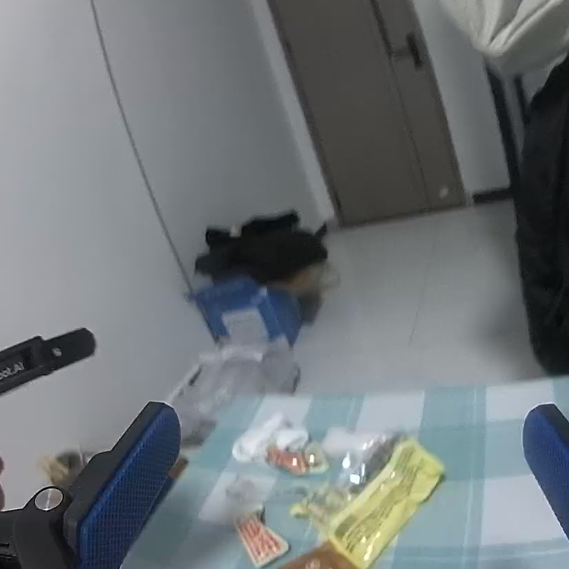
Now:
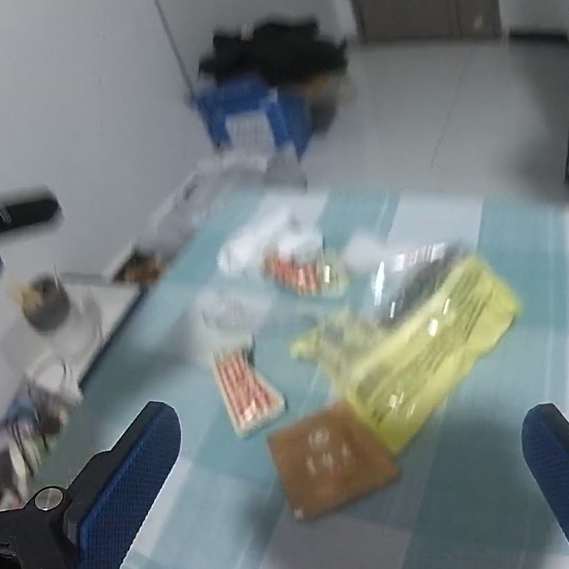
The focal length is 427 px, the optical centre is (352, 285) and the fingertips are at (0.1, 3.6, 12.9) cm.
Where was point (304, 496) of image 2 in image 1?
out of view
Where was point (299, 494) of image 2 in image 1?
out of view
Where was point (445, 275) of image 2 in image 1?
[391, 453]
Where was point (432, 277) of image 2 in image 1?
[383, 455]
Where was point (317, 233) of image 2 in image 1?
[304, 430]
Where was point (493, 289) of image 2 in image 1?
[424, 459]
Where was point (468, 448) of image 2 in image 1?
[413, 564]
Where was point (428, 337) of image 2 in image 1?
[381, 495]
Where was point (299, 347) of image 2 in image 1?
[296, 509]
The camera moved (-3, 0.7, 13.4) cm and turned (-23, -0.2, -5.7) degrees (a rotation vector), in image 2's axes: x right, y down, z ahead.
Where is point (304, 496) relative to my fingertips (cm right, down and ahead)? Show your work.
Match in image 1: out of view, so can't triangulate
Depth ~ 21.1 cm
Right of the camera ~ -2.7 cm
Down from the camera ~ 11.5 cm
From the fingertips = (right, down, depth) - fingertips = (-2.7, 11.5, 21.1) - (0.1, 3.6, 12.9) = (-2.8, 7.9, 8.2) cm
If I closed now, would that point be between the fingertips? no
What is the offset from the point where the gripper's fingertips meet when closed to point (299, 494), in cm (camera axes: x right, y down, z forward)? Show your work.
Match in image 1: out of view, so can't triangulate
Depth ~ 21.2 cm
Right of the camera ~ -2.9 cm
Down from the camera ~ 11.5 cm
From the fingertips = (right, down, depth) - fingertips = (-2.9, 11.5, 21.2) - (0.1, 3.6, 12.9) = (-3.0, 7.9, 8.3) cm
If I closed now, would that point be between the fingertips? no
